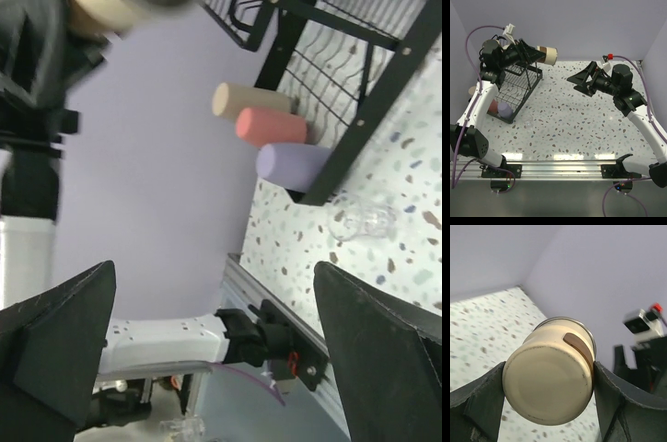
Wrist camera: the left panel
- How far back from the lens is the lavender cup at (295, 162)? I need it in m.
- It's roughly 0.530 m from the lens.
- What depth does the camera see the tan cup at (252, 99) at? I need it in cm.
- I'd say 64.8 cm.
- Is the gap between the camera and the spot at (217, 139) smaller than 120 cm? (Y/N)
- Y
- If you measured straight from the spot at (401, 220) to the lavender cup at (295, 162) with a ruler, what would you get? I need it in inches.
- Just about 6.4 in.
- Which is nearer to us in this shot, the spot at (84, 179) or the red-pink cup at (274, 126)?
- The red-pink cup at (274, 126) is closer.
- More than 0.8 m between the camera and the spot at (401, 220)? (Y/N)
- N
